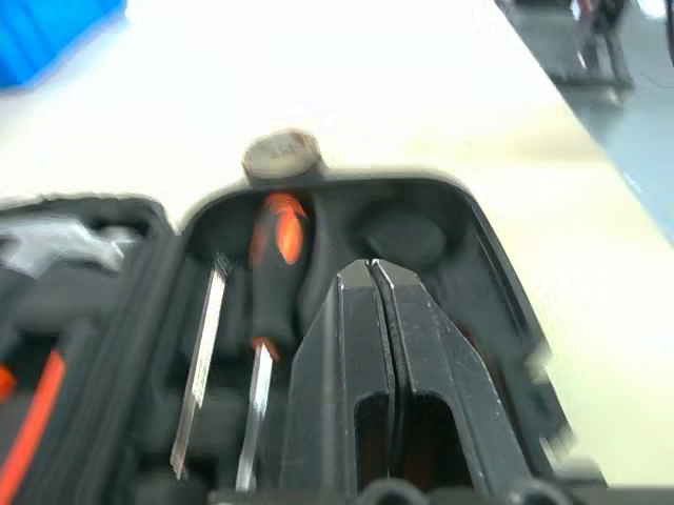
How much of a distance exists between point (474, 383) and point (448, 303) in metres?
0.104

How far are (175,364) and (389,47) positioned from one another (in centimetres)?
35.4

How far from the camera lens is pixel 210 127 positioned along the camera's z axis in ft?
1.054

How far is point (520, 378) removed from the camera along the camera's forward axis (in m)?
0.135

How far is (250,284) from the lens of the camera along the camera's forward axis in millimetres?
184

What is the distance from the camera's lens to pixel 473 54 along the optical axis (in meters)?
0.371

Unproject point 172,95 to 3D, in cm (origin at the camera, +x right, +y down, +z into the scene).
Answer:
(-14.9, -14.4, 37.1)

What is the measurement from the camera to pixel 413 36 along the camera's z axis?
0.409 metres

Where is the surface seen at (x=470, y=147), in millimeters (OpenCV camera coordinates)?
(87, -70, 273)

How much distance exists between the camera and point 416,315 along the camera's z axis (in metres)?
0.070

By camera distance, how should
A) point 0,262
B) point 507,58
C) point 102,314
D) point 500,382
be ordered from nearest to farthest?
point 500,382 < point 102,314 < point 0,262 < point 507,58

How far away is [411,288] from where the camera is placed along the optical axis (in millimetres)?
76

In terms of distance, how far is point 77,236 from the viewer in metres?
0.212

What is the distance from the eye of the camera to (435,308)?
0.238 ft

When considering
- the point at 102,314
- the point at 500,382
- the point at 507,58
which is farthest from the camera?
the point at 507,58

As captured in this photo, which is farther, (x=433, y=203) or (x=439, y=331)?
(x=433, y=203)

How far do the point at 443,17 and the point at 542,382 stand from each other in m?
0.426

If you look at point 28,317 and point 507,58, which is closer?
point 28,317

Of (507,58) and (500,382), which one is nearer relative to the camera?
(500,382)

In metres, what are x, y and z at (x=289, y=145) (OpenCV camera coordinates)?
(-0.032, -0.072, 0.275)

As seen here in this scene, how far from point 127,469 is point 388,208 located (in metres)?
0.151

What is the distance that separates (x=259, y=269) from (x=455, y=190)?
99 mm
